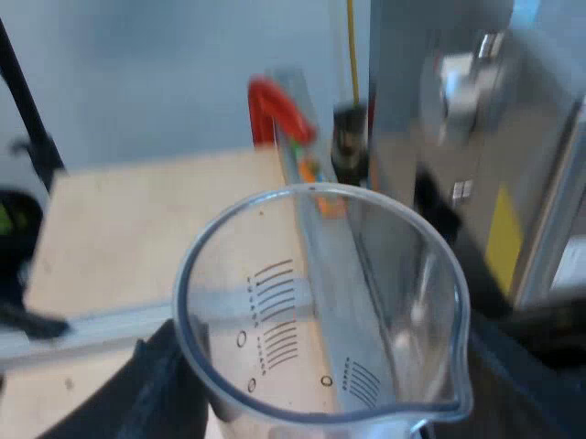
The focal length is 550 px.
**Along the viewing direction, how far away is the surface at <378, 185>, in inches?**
18.0

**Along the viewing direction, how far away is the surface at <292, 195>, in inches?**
5.3

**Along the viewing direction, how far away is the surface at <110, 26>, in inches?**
41.8

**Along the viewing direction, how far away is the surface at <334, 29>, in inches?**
44.4

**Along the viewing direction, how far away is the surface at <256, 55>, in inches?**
44.8

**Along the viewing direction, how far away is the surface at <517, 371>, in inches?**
3.5

